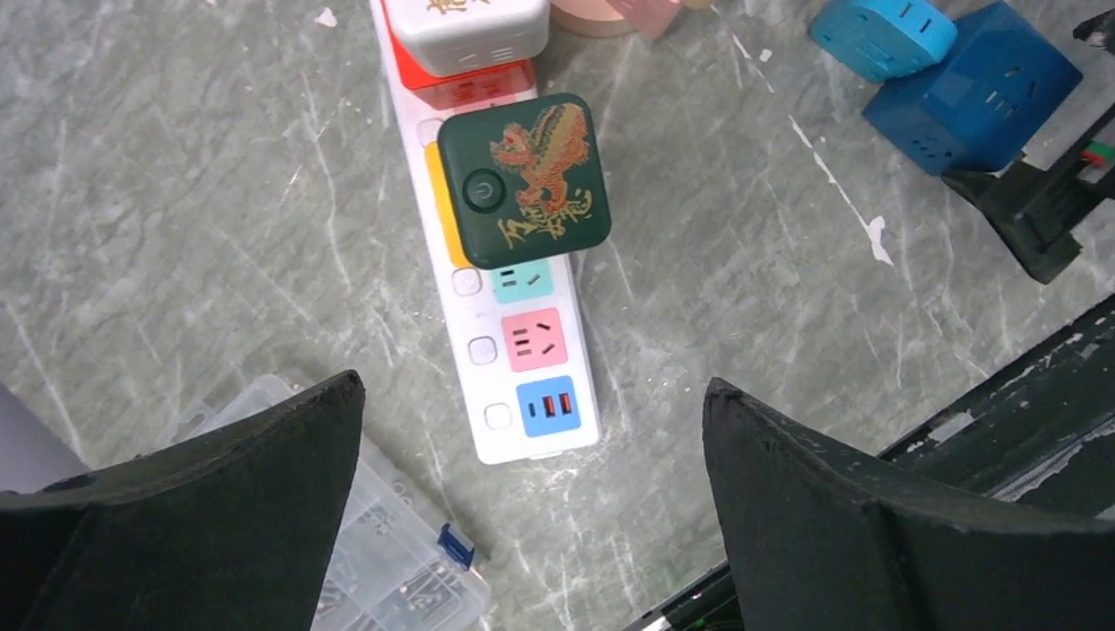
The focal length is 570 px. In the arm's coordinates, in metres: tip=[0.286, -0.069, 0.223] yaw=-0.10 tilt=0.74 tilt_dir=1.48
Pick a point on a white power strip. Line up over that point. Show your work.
White power strip: pixel (527, 404)
Spot straight below the gripper: (548, 302)
Error right in the image ≈ -0.012 m
Error up in the image ≈ -0.061 m
Image right, in the arm's axes = (cos(yaw), sin(yaw)) = (cos(-0.10), sin(-0.10)) = (0.995, -0.100)
Image up, in the arm's axes = (-sin(yaw), cos(yaw)) = (0.100, 0.995)
Move = error right · image right + error up · image up = -0.012 · (0.995, -0.100) + (-0.061) · (0.100, 0.995) = (-0.018, -0.059) m
Goal = tip + move = (0.286, -0.069) + (-0.018, -0.059) = (0.268, -0.128) m
Distance to move = √((-0.018)² + (-0.059)²) = 0.062 m
Lined up to begin with (within 0.02 m)? 0.062 ≥ 0.02, so no
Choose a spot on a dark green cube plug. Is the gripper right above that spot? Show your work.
Dark green cube plug: pixel (521, 157)
Spot straight below the gripper: (548, 302)
Error right in the image ≈ -0.008 m
Error up in the image ≈ 0.067 m
Image right, in the arm's axes = (cos(yaw), sin(yaw)) = (cos(-0.10), sin(-0.10)) = (0.995, -0.100)
Image up, in the arm's axes = (-sin(yaw), cos(yaw)) = (0.100, 0.995)
Move = error right · image right + error up · image up = -0.008 · (0.995, -0.100) + 0.067 · (0.100, 0.995) = (-0.001, 0.067) m
Goal = tip + move = (0.286, -0.069) + (-0.001, 0.067) = (0.285, -0.002) m
Distance to move = √((-0.001)² + 0.067²) = 0.067 m
Lined up (within 0.02 m)? 0.067 ≥ 0.02, so no
